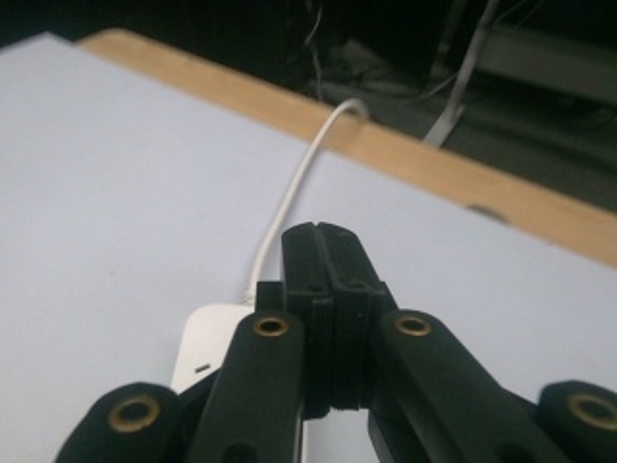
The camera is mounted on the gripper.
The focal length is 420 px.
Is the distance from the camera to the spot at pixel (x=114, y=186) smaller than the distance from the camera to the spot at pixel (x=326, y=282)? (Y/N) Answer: N
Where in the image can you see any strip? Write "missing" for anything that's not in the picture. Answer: (x=205, y=352)
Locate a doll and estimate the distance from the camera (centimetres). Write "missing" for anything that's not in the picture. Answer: missing
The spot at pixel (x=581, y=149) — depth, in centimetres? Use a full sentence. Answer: From the viewpoint of this photo, the spot at pixel (x=581, y=149) is 174.4 cm away.
